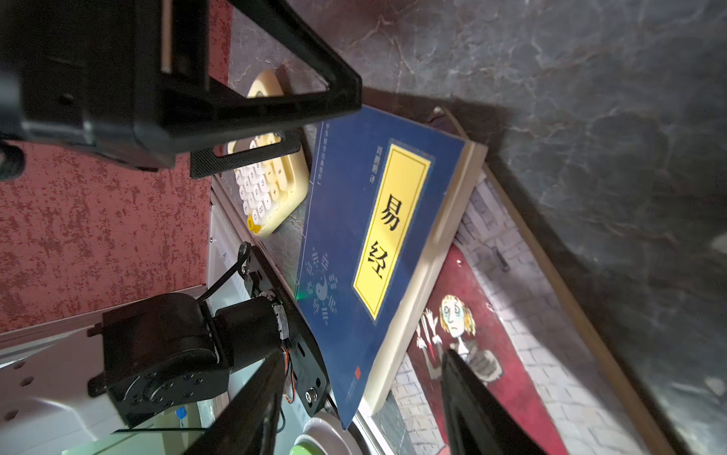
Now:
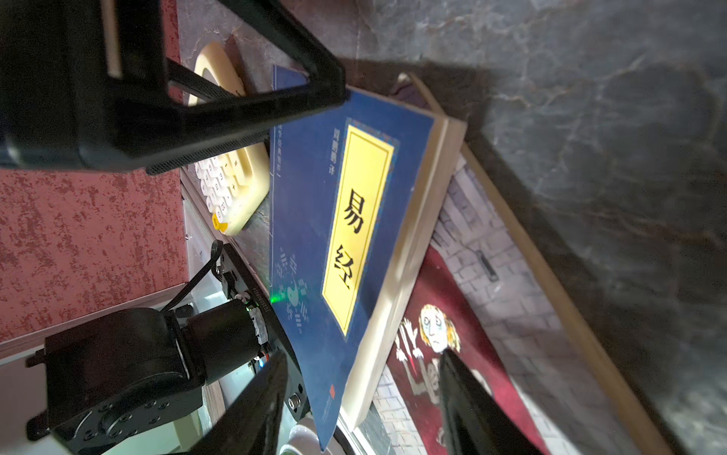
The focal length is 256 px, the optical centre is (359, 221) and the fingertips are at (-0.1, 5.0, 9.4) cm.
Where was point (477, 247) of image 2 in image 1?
[493, 244]
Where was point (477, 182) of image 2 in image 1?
[494, 192]
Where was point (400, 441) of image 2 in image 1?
[415, 426]
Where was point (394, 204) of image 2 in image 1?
[428, 205]
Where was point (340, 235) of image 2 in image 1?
[376, 233]
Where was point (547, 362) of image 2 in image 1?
[549, 336]
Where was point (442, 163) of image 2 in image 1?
[468, 176]
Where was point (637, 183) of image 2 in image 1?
[616, 196]
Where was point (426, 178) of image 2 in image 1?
[455, 185]
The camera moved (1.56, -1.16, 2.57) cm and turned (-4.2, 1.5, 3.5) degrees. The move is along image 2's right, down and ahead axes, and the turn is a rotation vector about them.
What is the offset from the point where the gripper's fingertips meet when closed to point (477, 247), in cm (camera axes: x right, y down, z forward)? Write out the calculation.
In image 1: (493, 244)
Lens distortion: small
With the camera's turn undone = (493, 244) rotated by (4.2, -1.5, -3.5) degrees = (485, 217)
Disparity in y = 217 - 247 = -30 px
Pixels from centre = 217 - 221 = -4 px
Depth = (focal length × move down - pixels from centre × move ahead) / disparity = (256 × (-1.16) - (-4) × 2.57) / (-30) = (-296.96 - (-10.28)) / (-30) = -286.68 / (-30) = 9.6 cm
Right of the camera = (x - centre x) × depth / focal length = (477 - 359) × 9.6 / 256 = 4.4 cm
Down from the camera = (y - centre y) × depth / focal length = (247 - 221) × 9.6 / 256 = 1.0 cm
Offset = (right, down, depth) - fingertips = (4.4, 1.0, 9.6) - (-0.1, 5.0, 9.4) = (4.5, -4.0, 0.2) cm
Between the fingers? no
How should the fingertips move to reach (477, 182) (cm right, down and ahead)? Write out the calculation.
In image 1: (494, 192)
Lens distortion: small
With the camera's turn undone = (494, 192) rotated by (4.2, -1.5, -3.5) degrees = (485, 165)
Disparity in y = 165 - 182 = -17 px
Pixels from centre = 165 - 221 = -56 px
Depth = (focal length × move down - pixels from centre × move ahead) / disparity = (256 × (-1.16) - (-56) × 2.57) / (-17) = (-296.96 - (-143.92)) / (-17) = -153.04 / (-17) = 9.0 cm
Right of the camera = (x - centre x) × depth / focal length = (477 - 359) × 9.0 / 256 = 4.1 cm
Down from the camera = (y - centre y) × depth / focal length = (182 - 221) × 9.0 / 256 = -1.4 cm
Offset = (right, down, depth) - fingertips = (4.1, -1.4, 9.0) - (-0.1, 5.0, 9.4) = (4.2, -6.4, -0.4) cm
Between the fingers? no
